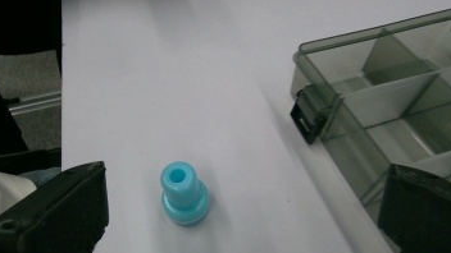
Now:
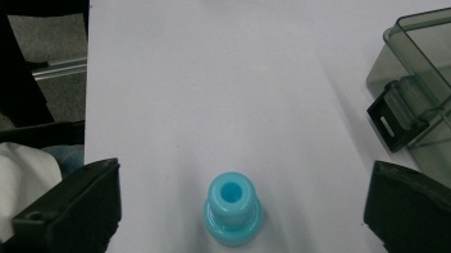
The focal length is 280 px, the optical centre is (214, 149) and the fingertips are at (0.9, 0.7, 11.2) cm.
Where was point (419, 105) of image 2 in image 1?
[318, 105]
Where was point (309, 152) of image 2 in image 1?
[247, 149]
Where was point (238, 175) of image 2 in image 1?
[183, 163]
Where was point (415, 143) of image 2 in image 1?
[325, 136]
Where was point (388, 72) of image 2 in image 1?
[301, 84]
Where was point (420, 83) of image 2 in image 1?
[317, 90]
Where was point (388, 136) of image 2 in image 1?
[305, 132]
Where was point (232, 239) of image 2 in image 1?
[184, 217]
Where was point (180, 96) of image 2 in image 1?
[142, 112]
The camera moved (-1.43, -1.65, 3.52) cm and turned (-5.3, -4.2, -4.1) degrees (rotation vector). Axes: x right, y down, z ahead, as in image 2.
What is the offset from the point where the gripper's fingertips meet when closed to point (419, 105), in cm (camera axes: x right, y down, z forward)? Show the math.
Same point in image 1: (318, 105)
Lens distortion: small
Without the rotation = (318, 105) rotated by (5.3, 4.2, 4.1) degrees = (348, 85)
Shift in x = 348 - 419 = -71 px
Pixels from centre = 348 - 214 = 134 px
Depth = (focal length * move right - pixels from centre * move ahead) / shift = (280 * (-1.43) - 134 * 3.52) / (-71) = (-400.4 - 471.68) / (-71) = -872.08 / (-71) = 12.3 cm
Right of the camera = (x - centre x) * depth / focal length = (419 - 214) * 12.3 / 280 = 9.0 cm
Down from the camera = (y - centre y) * depth / focal length = (105 - 149) * 12.3 / 280 = -1.9 cm
Offset = (right, down, depth) - fingertips = (9.0, -1.9, 12.3) - (0.9, 0.7, 11.2) = (8.1, -2.6, 1.1) cm
Would the fingertips close on that exact spot? no
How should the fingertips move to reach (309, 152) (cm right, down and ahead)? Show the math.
Same point in image 1: (247, 149)
Lens distortion: small
Without the rotation = (247, 149) rotated by (5.3, 4.2, 4.1) degrees = (269, 126)
Shift in x = 269 - 309 = -40 px
Pixels from centre = 269 - 214 = 55 px
Depth = (focal length * move right - pixels from centre * move ahead) / shift = (280 * (-1.43) - 55 * 3.52) / (-40) = (-400.4 - 193.6) / (-40) = -594 / (-40) = 14.8 cm
Right of the camera = (x - centre x) * depth / focal length = (309 - 214) * 14.8 / 280 = 5.0 cm
Down from the camera = (y - centre y) * depth / focal length = (152 - 149) * 14.8 / 280 = 0.2 cm
Offset = (right, down, depth) - fingertips = (5.0, 0.2, 14.8) - (0.9, 0.7, 11.2) = (4.1, -0.5, 3.6) cm
Would the fingertips close on that exact spot? no
